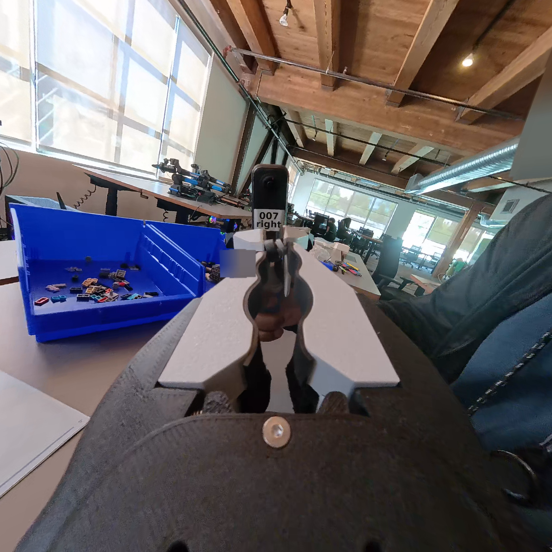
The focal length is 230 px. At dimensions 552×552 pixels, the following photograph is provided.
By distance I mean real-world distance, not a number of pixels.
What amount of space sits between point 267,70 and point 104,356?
5715 millimetres

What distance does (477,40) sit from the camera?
2762 millimetres

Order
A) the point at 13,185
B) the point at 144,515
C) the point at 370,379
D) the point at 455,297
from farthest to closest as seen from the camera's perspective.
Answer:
the point at 13,185
the point at 455,297
the point at 370,379
the point at 144,515

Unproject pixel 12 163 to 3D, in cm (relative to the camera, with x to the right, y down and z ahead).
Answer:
(-224.5, -95.9, 197.3)

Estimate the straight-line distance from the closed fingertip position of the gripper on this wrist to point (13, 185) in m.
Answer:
3.07

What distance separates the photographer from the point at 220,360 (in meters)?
0.07

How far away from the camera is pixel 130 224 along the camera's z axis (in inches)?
21.09

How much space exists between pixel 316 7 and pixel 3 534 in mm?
4196

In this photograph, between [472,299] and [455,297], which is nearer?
[472,299]

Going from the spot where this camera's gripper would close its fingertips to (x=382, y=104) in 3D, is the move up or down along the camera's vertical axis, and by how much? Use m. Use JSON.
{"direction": "up", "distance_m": 3.087}

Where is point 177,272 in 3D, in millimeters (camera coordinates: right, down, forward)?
(-187, -7, 440)

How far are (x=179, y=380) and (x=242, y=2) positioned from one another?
466.0 cm

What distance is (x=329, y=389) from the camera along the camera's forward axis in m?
0.07

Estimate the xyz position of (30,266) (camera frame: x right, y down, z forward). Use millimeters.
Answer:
(-448, -18, 423)

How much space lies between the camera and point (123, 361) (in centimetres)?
29.4

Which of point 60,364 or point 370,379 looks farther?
point 60,364

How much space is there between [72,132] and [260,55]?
2864mm

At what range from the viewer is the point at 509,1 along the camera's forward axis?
2266 millimetres

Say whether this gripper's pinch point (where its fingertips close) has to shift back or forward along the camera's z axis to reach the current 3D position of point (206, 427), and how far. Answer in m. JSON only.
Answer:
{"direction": "back", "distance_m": 0.101}

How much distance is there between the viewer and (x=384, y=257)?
257.8 centimetres

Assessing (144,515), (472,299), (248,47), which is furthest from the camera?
(248,47)

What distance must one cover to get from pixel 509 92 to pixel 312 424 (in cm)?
477.3

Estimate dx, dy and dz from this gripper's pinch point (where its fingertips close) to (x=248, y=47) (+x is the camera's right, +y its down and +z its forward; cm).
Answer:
(-49.5, -405.8, 397.9)

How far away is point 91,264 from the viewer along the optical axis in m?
0.50

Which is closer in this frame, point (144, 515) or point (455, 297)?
point (144, 515)

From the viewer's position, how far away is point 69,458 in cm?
19.1

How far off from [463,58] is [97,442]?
4.89 meters
